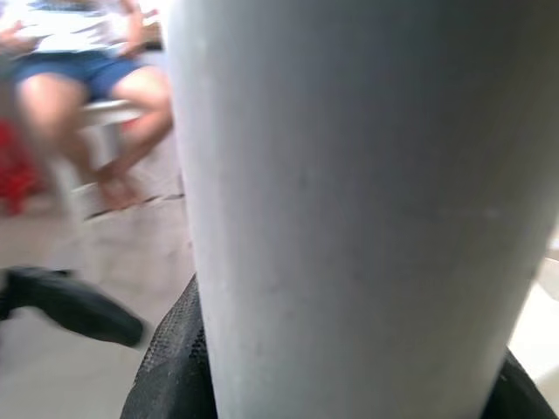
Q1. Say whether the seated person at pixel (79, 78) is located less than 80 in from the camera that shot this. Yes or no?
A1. yes

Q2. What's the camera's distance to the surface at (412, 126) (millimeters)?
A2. Close to 41 mm.

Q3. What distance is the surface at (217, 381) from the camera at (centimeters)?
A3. The camera is 6.3 cm from the surface at (217, 381).

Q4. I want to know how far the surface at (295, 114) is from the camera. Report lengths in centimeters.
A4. Depth: 4.2 cm.

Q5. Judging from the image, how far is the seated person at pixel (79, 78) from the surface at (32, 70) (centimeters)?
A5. I'd say 10.4 cm.

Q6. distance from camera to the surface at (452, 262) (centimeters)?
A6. Roughly 4.8 cm.

